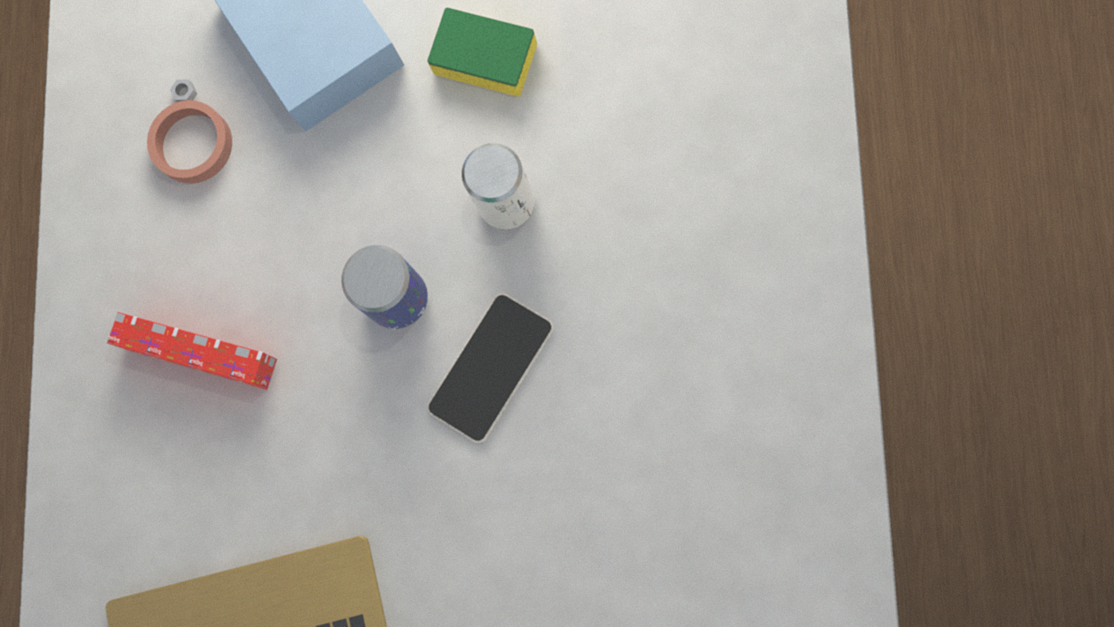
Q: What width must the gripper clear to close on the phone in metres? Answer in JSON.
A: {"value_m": 0.08}
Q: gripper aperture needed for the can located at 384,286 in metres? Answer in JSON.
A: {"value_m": 0.07}
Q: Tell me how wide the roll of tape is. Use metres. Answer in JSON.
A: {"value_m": 0.10}
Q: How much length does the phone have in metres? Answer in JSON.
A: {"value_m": 0.16}
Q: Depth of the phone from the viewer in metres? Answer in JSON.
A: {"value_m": 1.40}
